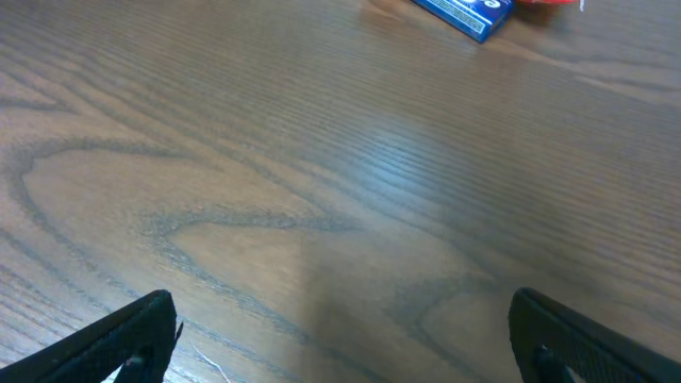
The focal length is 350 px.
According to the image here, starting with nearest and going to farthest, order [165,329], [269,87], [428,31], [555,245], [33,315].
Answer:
[165,329], [33,315], [555,245], [269,87], [428,31]

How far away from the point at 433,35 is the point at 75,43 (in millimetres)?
262

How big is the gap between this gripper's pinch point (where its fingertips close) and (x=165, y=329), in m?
0.046

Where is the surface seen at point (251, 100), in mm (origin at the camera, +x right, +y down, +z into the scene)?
(-57, -59, 228)

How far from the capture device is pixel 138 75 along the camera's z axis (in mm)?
232

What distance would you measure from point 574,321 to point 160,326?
0.099m

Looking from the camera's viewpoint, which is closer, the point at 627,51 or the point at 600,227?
the point at 600,227

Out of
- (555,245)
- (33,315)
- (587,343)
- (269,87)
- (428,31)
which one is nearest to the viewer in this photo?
(587,343)

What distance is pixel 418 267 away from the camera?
186 millimetres

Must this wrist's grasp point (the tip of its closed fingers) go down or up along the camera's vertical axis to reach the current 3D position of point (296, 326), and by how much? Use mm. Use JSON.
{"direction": "down", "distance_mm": 32}

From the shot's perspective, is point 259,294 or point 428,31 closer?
point 259,294

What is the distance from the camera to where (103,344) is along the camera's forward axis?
7.0 cm

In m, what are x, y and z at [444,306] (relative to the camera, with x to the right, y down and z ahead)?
(0.055, 0.060, 0.177)

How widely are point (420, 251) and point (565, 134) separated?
0.453ft

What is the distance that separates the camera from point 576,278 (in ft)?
0.618

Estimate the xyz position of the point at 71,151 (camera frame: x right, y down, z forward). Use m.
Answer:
(-0.158, -0.023, 0.203)

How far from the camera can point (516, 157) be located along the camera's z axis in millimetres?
222

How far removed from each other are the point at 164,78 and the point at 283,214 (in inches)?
5.13

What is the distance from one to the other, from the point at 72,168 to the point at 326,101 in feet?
0.515

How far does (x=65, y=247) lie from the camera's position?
0.585 feet

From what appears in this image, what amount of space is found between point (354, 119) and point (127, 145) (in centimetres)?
14.1

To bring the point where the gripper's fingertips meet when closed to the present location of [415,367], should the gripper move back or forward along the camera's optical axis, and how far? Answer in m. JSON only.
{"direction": "forward", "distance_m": 0.069}

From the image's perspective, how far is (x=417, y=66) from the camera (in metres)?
0.253

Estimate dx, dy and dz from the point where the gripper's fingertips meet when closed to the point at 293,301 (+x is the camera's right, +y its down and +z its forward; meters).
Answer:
(-0.022, 0.021, 0.079)

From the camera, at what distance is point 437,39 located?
267 millimetres

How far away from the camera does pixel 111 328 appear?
7.3 centimetres
